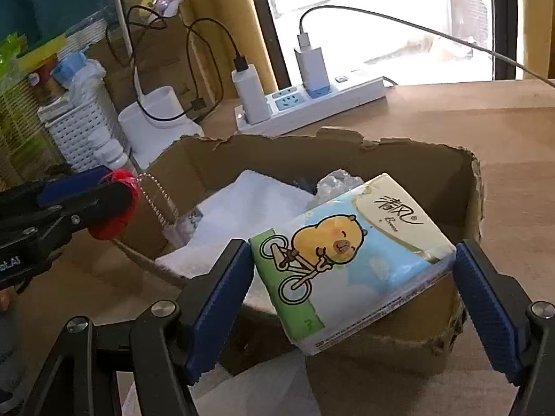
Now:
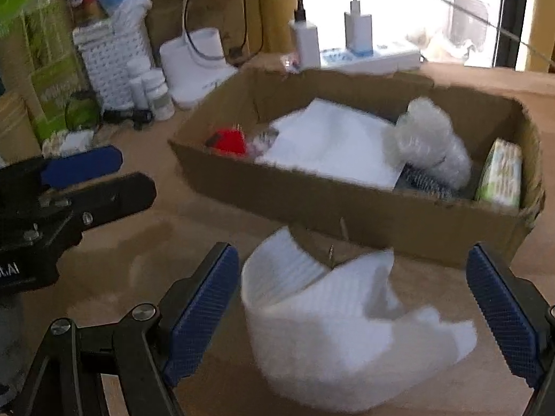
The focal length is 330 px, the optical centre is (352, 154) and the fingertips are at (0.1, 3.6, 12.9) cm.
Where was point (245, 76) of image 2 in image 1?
[181, 147]
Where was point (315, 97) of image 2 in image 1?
[245, 167]
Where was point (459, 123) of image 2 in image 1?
[402, 181]
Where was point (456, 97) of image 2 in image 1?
[390, 154]
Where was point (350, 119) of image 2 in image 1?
[274, 193]
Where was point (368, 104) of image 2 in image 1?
[296, 171]
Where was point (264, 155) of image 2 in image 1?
[188, 242]
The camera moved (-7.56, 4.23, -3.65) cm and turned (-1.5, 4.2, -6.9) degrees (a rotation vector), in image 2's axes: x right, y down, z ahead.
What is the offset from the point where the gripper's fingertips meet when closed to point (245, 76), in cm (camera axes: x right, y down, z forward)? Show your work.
Match in image 1: (181, 147)
Lens distortion: too large to triangulate
Depth by eye ≈ 30.9 cm
Right of the camera ≈ -10.6 cm
Down from the camera ≈ -7.8 cm
From the fingertips = (right, down, depth) - fingertips = (-10.6, -7.8, 30.9) - (0.1, 3.6, 12.9) = (-10.7, -11.4, 18.0) cm
Is that point where the fingertips would close? no
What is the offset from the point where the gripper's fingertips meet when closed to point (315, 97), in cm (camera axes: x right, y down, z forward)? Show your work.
Match in image 1: (245, 167)
Lens distortion: small
With the camera's turn undone = (245, 167) rotated by (1.5, -4.2, 6.9) degrees = (217, 144)
Disparity in x = 217 - 315 = -98 px
Pixels from centre = 217 - 352 = -135 px
Depth = (focal length × move right - pixels from centre × move ahead) / disparity = (330 × (-7.56) - (-135) × (-3.65)) / (-98) = (-2494.8 - 492.75) / (-98) = -2987.55 / (-98) = 30.5 cm
Right of the camera = (x - centre x) × depth / focal length = (315 - 352) × 30.5 / 330 = -3.4 cm
Down from the camera = (y - centre y) × depth / focal length = (97 - 154) × 30.5 / 330 = -5.3 cm
From the fingertips = (right, down, depth) - fingertips = (-3.4, -5.3, 30.5) - (0.1, 3.6, 12.9) = (-3.5, -8.9, 17.6) cm
Is that point where the fingertips would close? no
